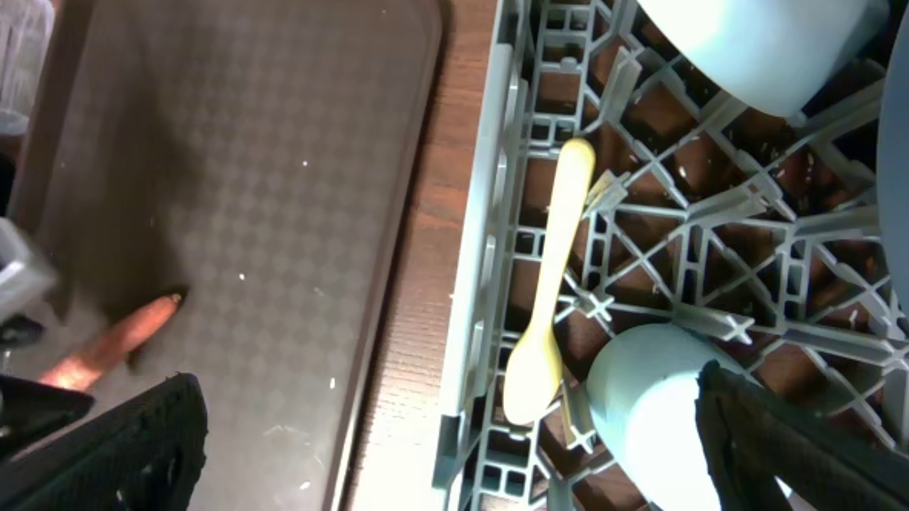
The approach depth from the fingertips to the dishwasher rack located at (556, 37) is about 242 millimeters.
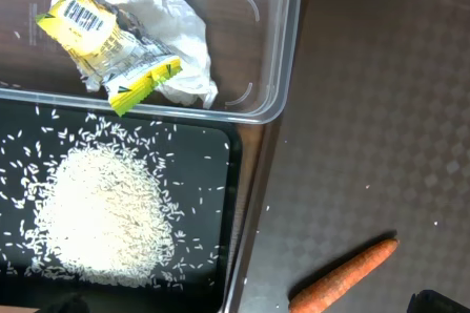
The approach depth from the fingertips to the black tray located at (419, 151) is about 251 millimeters.
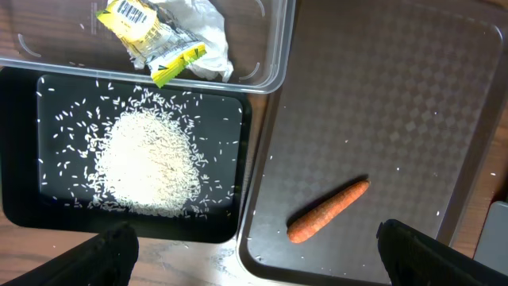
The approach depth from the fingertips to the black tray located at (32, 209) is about 179 millimeters.
